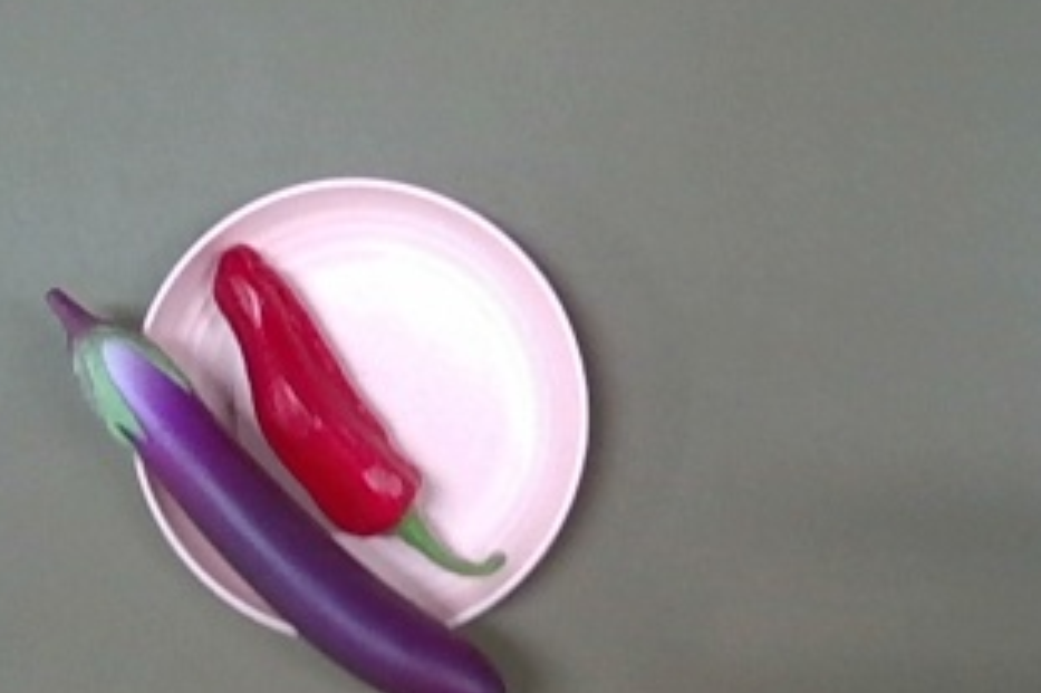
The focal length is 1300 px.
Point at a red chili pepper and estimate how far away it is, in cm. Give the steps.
Pixel: (316, 420)
Edge pixels: (214, 282), (435, 564)
Span in pixels = √((435 − 214)² + (564 − 282)²) = 358 px
True span ≈ 15.2 cm
Distance from the camera = focal length × true span ÷ span in pixels = 1300 × 15.2 ÷ 358 = 55.2 cm
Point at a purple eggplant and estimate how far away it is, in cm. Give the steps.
Pixel: (333, 600)
Edge pixels: (223, 554), (283, 491)
Span in pixels = √((283 − 223)² + (554 − 491)²) = 87 px
True span ≈ 3.5 cm
Distance from the camera = focal length × true span ÷ span in pixels = 1300 × 3.5 ÷ 87 = 52.3 cm
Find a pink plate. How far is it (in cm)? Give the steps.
Pixel: (450, 333)
Edge pixels: (243, 208), (560, 525)
Span in pixels = √((560 − 243)² + (525 − 208)²) = 448 px
True span ≈ 19.0 cm
Distance from the camera = focal length × true span ÷ span in pixels = 1300 × 19.0 ÷ 448 = 55.1 cm
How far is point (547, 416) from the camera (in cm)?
56.1
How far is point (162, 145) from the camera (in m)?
0.57
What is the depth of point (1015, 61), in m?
0.54
